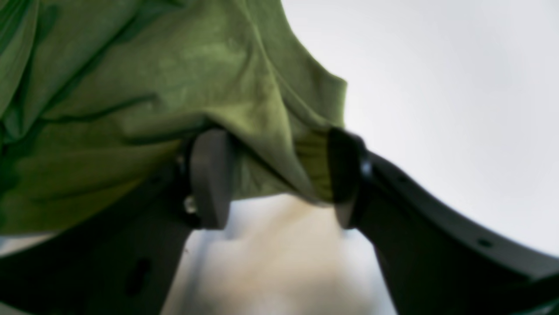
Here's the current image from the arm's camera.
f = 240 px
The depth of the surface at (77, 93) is 114 mm.
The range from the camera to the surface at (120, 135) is 113 mm.
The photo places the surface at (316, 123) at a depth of 116 mm.
